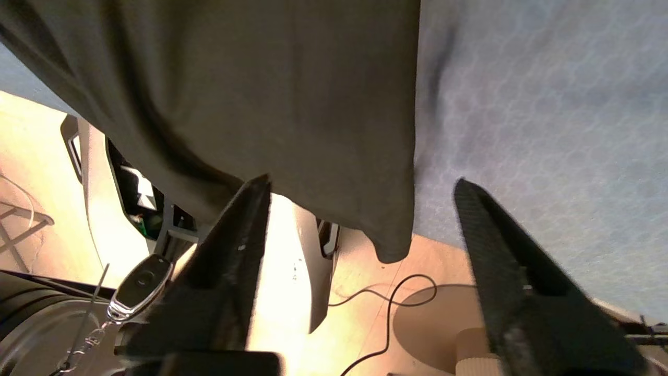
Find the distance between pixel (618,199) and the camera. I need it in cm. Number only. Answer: 12.8
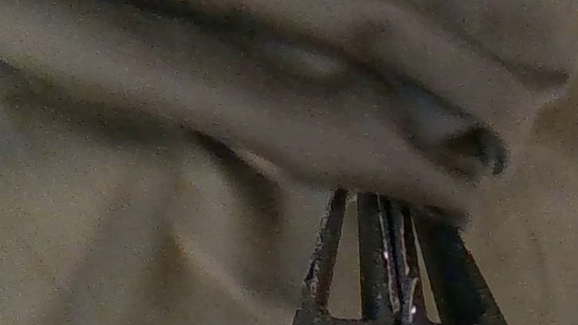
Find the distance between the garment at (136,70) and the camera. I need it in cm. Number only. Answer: 10.7
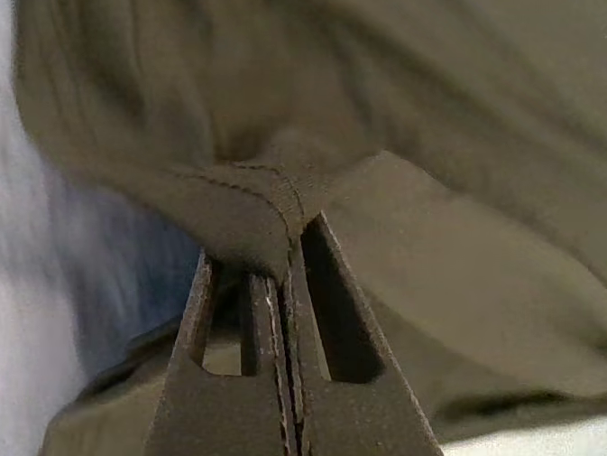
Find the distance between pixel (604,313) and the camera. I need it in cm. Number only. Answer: 33.9
